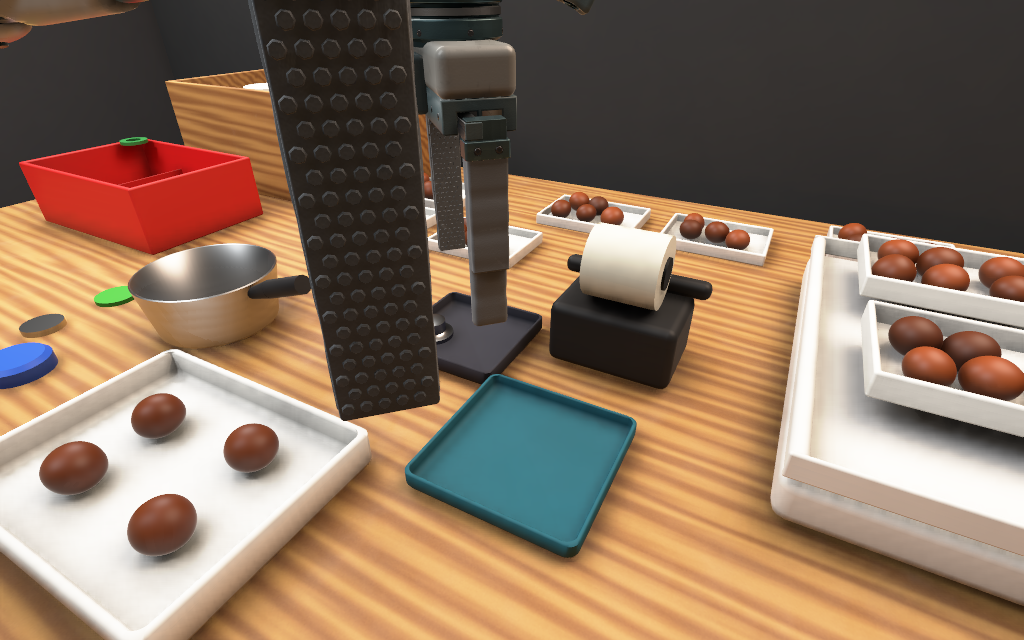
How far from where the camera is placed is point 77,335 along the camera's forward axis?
0.66 metres

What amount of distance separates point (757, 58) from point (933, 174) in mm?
387

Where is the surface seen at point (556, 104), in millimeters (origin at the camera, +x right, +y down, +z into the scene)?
(105, -507, 1253)

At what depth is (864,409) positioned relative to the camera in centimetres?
47.0

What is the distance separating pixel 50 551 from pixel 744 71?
4.013 feet

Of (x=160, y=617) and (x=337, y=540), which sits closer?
(x=160, y=617)

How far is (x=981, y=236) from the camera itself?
988mm

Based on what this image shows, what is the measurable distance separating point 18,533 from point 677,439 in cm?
54.8

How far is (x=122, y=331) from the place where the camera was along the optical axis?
0.67 meters

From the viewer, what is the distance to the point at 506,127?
31.0 cm

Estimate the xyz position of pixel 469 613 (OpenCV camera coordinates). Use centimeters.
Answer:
(-2.9, 20.1, 36.4)

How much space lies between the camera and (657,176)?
3.997ft

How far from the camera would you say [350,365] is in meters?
0.12

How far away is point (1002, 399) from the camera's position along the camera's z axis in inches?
16.34

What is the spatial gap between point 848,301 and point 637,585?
1.499 ft

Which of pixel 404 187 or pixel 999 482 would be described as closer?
pixel 404 187

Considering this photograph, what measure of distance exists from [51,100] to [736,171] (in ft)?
6.27

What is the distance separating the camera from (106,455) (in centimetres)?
47.8

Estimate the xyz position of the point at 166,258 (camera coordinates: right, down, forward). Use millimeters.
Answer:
(-448, -80, 690)

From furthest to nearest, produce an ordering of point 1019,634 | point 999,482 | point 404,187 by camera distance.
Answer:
point 999,482 > point 1019,634 > point 404,187

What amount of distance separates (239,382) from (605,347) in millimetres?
376

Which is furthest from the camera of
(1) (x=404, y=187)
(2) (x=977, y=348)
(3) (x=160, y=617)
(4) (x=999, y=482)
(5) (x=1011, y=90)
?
(5) (x=1011, y=90)

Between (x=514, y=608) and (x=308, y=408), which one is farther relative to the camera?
(x=308, y=408)
